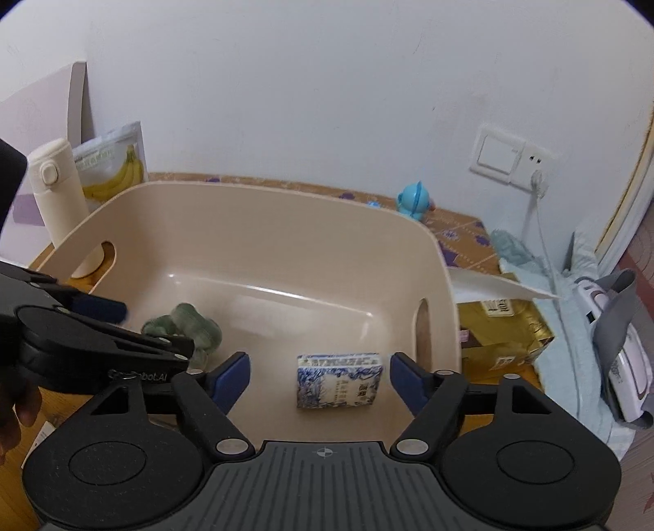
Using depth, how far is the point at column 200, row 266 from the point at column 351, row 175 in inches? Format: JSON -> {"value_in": 12.5}
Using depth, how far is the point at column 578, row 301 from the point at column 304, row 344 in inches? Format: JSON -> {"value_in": 16.3}
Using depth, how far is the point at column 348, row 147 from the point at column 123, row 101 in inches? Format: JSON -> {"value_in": 18.4}
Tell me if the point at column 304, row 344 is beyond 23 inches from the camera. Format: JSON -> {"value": false}
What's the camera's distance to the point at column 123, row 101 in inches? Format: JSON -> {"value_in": 17.0}
